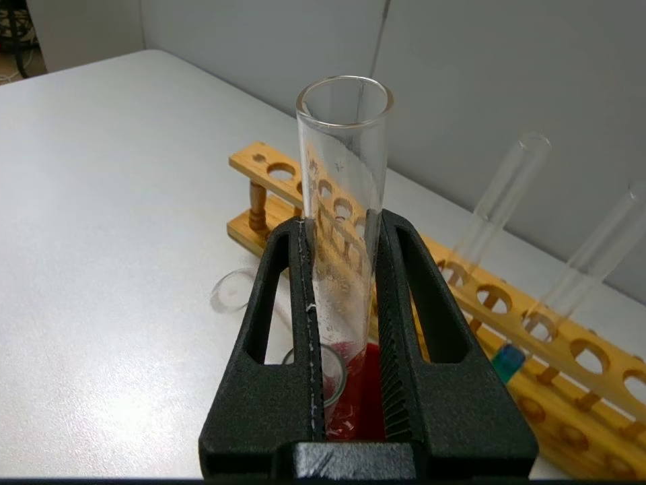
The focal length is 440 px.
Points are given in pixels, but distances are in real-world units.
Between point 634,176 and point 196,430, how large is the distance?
40.1cm

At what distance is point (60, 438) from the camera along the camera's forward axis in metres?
0.253

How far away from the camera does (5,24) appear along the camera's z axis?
7.191ft

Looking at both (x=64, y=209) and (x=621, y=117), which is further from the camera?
(x=64, y=209)

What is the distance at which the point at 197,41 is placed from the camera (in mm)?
626

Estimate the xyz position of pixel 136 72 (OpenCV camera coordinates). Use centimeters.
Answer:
(-26.7, -24.3, 61.6)

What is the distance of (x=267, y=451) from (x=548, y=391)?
306mm

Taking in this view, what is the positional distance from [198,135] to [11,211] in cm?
21.7

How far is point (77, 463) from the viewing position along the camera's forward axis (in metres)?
0.245

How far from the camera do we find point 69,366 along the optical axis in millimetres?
286

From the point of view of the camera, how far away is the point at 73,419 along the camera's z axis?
26.3 cm

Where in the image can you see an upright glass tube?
(344, 202)

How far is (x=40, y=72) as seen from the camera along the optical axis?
81.26 inches

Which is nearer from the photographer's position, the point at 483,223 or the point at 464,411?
the point at 464,411

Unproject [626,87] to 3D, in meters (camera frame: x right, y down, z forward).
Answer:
(0.239, -0.122, 0.354)

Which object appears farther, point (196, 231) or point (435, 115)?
point (435, 115)

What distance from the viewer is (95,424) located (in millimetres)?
263

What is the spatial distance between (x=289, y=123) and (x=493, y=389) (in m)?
0.525
